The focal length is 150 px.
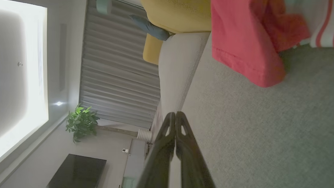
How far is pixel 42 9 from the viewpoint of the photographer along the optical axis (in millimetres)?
2555

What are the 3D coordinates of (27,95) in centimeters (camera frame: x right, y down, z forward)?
(-268.7, 3.2, 291.2)

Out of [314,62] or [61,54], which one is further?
[61,54]

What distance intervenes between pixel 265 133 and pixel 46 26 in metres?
3.623

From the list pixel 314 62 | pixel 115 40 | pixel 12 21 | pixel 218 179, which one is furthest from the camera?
pixel 115 40

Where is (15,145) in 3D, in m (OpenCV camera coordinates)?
(-2.658, 0.893, 2.548)

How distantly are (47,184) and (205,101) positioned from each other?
326.8 cm

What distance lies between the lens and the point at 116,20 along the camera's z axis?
351.9cm

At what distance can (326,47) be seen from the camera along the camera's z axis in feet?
0.378

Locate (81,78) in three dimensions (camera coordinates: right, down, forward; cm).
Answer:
(-219.0, -38.7, 394.3)

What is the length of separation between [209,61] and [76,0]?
13.258 feet

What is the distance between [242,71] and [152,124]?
4137 millimetres

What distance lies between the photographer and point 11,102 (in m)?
2.573

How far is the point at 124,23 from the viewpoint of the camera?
11.637 ft

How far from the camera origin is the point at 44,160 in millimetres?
2741

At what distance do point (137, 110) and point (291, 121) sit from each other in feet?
14.225

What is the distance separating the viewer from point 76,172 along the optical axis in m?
2.563

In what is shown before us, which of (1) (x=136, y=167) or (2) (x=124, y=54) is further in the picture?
(2) (x=124, y=54)

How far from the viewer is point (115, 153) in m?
3.262

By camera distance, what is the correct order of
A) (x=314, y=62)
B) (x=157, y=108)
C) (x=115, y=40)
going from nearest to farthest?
1. (x=314, y=62)
2. (x=115, y=40)
3. (x=157, y=108)

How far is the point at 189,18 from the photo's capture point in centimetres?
56.9

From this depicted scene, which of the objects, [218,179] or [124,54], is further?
[124,54]

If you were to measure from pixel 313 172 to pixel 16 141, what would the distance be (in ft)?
12.667
